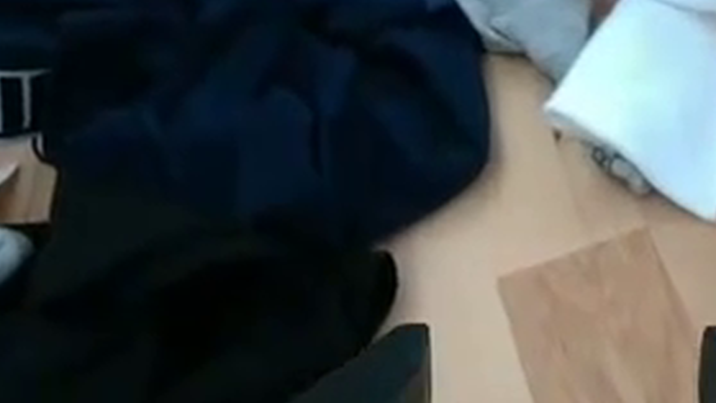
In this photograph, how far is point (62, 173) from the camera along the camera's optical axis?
283mm

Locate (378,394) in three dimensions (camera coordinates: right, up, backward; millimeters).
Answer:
(2, -19, -82)

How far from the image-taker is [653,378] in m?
0.199

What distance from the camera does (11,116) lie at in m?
0.303

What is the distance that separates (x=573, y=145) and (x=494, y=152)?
2.7 cm

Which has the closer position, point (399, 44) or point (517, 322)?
point (517, 322)

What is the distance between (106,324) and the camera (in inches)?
9.42

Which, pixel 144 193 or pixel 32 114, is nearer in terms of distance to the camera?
pixel 144 193

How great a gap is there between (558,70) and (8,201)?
219 mm

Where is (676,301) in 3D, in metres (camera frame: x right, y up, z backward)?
(0.085, -0.027, -0.211)

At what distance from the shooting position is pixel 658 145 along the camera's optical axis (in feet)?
0.758

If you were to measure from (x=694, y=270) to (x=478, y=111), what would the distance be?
0.302ft

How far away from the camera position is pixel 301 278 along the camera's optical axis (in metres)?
0.226

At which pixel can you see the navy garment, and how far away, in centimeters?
(234, 37), 27.9 centimeters

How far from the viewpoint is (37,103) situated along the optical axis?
0.302 metres

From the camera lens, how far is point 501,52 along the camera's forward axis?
30.4cm

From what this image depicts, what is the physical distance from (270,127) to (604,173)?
102mm
